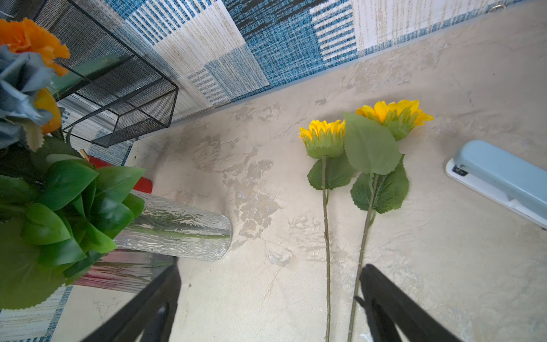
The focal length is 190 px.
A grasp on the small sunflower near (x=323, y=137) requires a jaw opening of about 2.4 in.
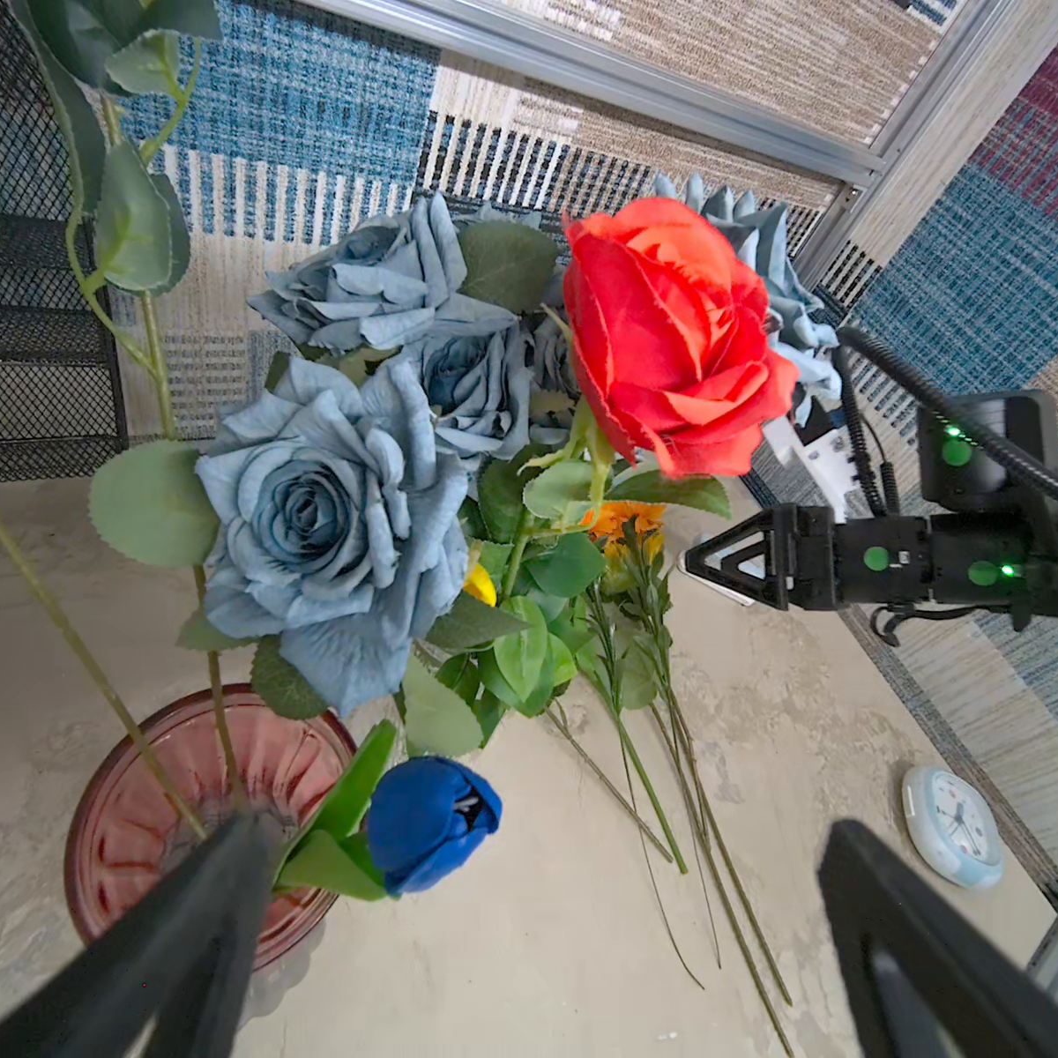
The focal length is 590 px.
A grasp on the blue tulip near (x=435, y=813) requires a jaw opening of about 1.6 in.
